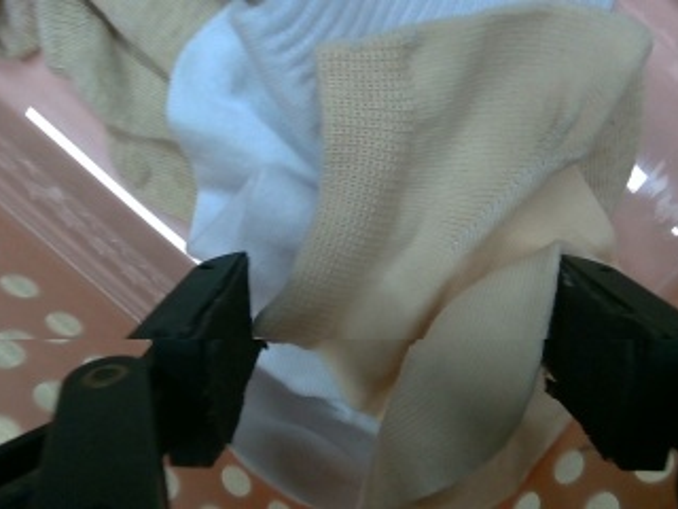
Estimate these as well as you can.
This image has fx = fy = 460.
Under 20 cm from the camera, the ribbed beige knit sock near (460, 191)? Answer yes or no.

yes

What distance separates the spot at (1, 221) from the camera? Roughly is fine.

around 13 cm

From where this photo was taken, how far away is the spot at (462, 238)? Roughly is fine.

around 9 cm

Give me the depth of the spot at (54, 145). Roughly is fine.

around 14 cm

